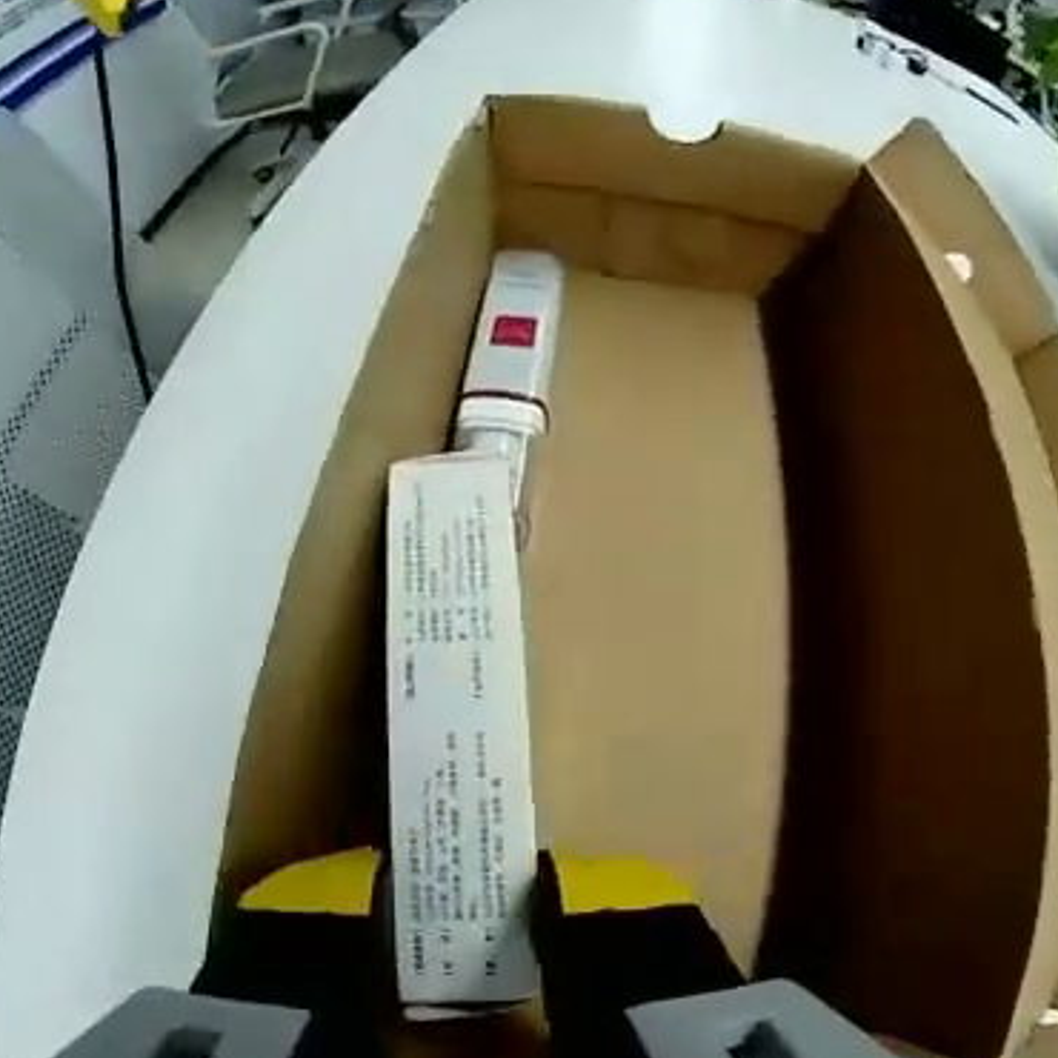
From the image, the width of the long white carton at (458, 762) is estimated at 3 centimetres.
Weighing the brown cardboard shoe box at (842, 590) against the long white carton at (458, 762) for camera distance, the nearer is the long white carton.
